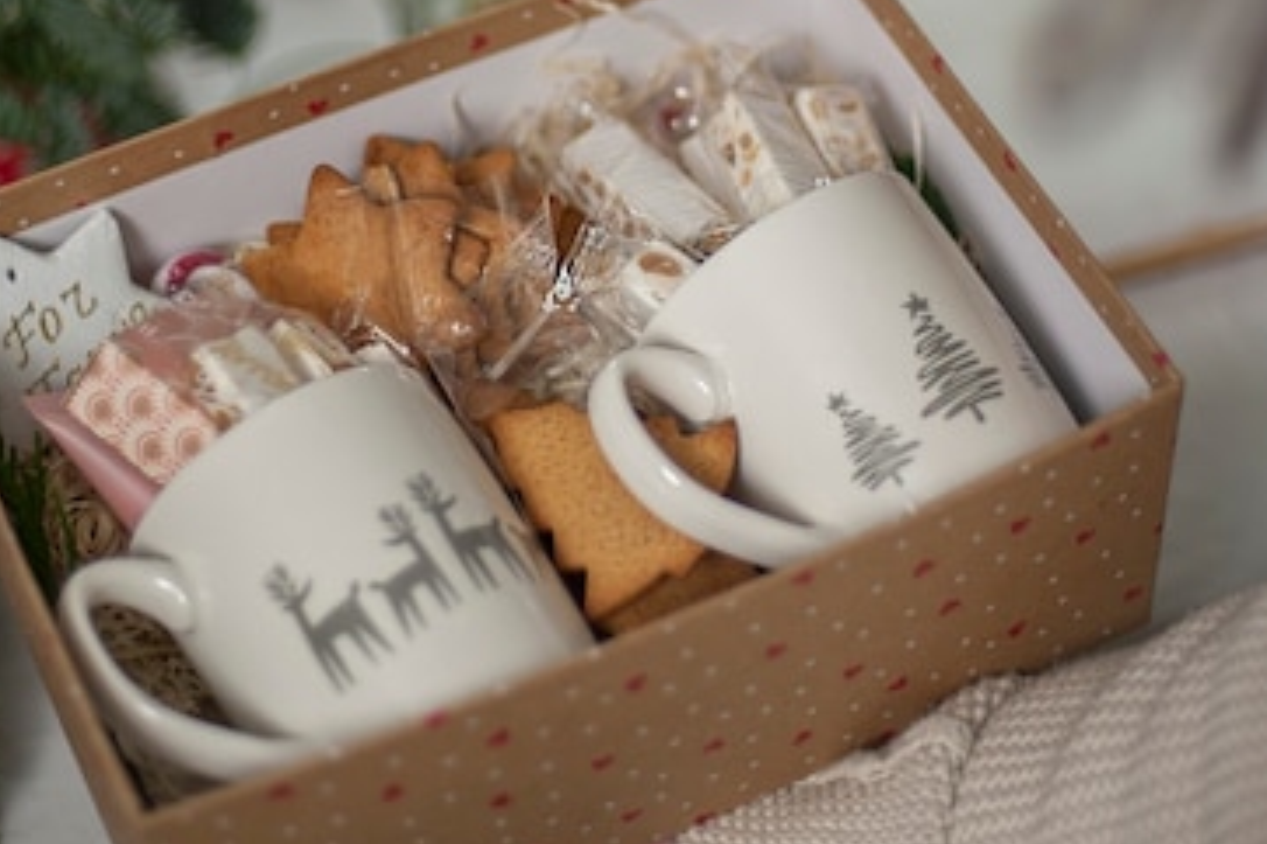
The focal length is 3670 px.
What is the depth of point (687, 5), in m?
1.06
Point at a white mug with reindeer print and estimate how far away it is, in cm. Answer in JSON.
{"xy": [327, 579], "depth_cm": 88.4}
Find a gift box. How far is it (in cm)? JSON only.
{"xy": [652, 681], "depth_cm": 88.0}
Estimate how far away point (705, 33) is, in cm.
106.4
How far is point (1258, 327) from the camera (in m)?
1.14
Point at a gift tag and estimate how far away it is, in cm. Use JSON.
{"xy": [43, 316], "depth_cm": 98.7}
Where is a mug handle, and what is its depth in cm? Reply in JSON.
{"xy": [138, 702], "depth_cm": 87.4}
